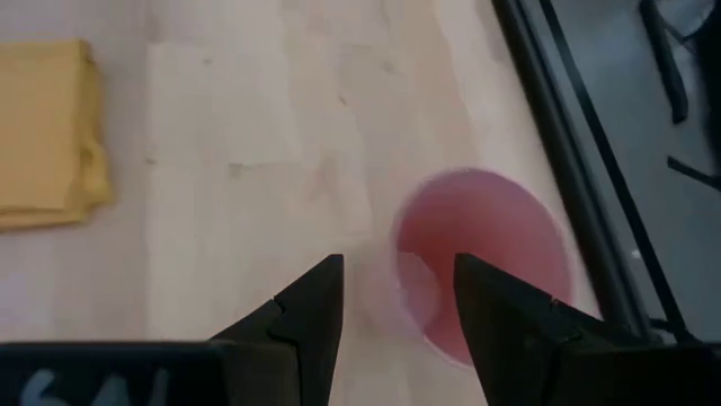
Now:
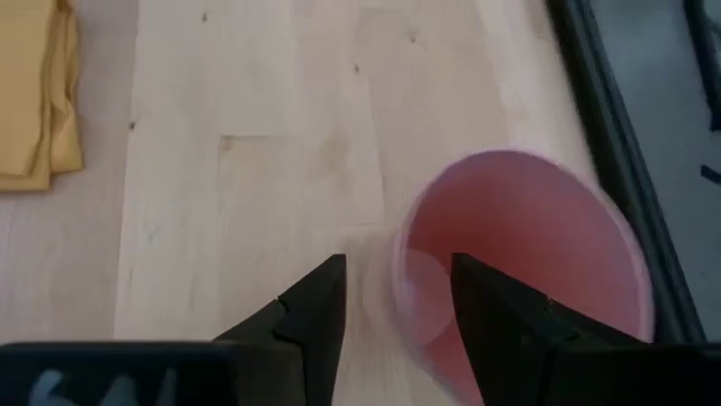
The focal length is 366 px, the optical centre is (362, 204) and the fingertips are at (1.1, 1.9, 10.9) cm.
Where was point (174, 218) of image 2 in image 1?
[193, 237]
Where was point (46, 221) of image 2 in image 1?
[85, 247]
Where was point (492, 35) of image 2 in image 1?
[459, 61]
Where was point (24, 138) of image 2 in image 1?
[61, 179]
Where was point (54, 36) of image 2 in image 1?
[82, 88]
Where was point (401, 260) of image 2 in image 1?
[392, 262]
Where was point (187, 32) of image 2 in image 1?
[193, 74]
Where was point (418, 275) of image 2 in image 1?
[408, 274]
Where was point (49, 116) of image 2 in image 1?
[79, 159]
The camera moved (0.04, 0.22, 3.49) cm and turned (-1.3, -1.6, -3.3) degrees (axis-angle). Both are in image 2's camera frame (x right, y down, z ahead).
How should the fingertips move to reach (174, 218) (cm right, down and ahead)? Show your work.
Match in image 1: (193, 237)
Lens distortion: small
Without the rotation = (193, 237) rotated by (1.3, 1.6, 3.3) degrees = (204, 219)
Parallax in x = 204 - 174 = 30 px
Pixels from centre = 204 - 362 = -158 px
Depth = (focal length * move right - pixels from centre * move ahead) / parallax = (366 * 0.04 - (-158) * 3.49) / 30 = (14.64 - (-551.42)) / 30 = 566.06 / 30 = 18.9 cm
Right of the camera = (x - centre x) * depth / focal length = (174 - 362) * 18.9 / 366 = -9.7 cm
Down from the camera = (y - centre y) * depth / focal length = (218 - 204) * 18.9 / 366 = 0.7 cm
From the fingertips = (right, down, depth) - fingertips = (-9.7, 0.7, 18.9) - (1.1, 1.9, 10.9) = (-10.8, -1.2, 8.0) cm
Would closing now pinch that exact spot? no
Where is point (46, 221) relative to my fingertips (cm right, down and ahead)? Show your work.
Match in image 1: (85, 247)
Lens distortion: small
Without the rotation = (85, 247) rotated by (1.3, 1.6, 3.3) degrees = (100, 222)
Parallax in x = 100 - 46 = 54 px
Pixels from centre = 100 - 362 = -262 px
Depth = (focal length * move right - pixels from centre * move ahead) / parallax = (366 * 0.04 - (-262) * 3.49) / 54 = (14.64 - (-914.38)) / 54 = 929.02 / 54 = 17.2 cm
Right of the camera = (x - centre x) * depth / focal length = (46 - 362) * 17.2 / 366 = -14.9 cm
Down from the camera = (y - centre y) * depth / focal length = (221 - 204) * 17.2 / 366 = 0.8 cm
From the fingertips = (right, down, depth) - fingertips = (-14.9, 0.8, 17.2) - (1.1, 1.9, 10.9) = (-16.0, -1.1, 6.3) cm
Would closing now pinch that exact spot? no
